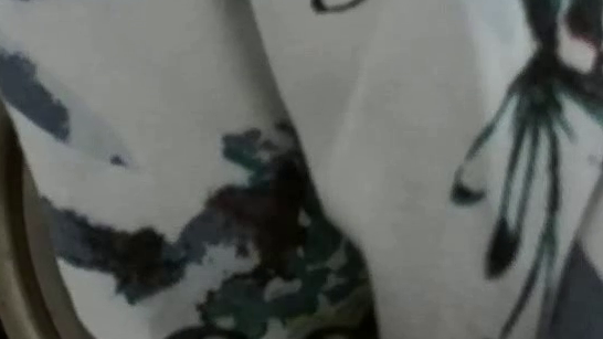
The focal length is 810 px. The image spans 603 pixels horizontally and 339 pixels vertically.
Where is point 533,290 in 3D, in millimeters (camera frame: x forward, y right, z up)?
(127, 36, -19)

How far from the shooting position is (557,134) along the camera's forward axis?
119 mm

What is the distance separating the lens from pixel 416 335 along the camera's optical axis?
0.428 feet

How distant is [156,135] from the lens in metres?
0.144

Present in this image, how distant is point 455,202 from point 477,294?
0.051ft

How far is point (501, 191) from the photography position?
0.121 m

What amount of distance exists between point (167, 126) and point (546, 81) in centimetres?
6.4

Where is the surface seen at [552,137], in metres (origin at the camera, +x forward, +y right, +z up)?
(0.119, 0.037, 0.005)

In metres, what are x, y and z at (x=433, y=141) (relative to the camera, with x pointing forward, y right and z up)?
(0.121, 0.020, 0.004)

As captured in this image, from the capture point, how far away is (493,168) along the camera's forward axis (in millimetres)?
119

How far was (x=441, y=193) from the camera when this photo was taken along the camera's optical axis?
0.402ft

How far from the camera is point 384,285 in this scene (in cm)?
12.8

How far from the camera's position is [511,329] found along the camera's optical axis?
12.9cm

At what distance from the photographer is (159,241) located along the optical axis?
150mm
